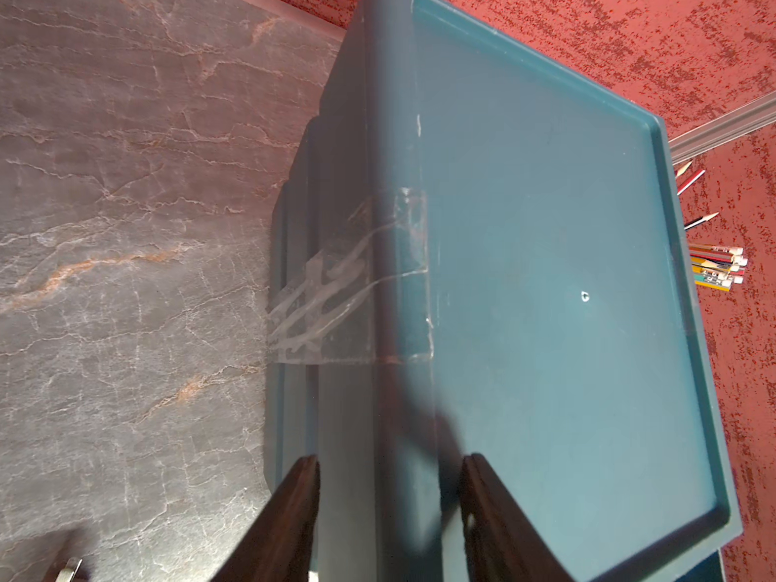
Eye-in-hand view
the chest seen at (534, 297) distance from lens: 0.12 m
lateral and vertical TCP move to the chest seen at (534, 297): Right 0.05 m and up 0.03 m
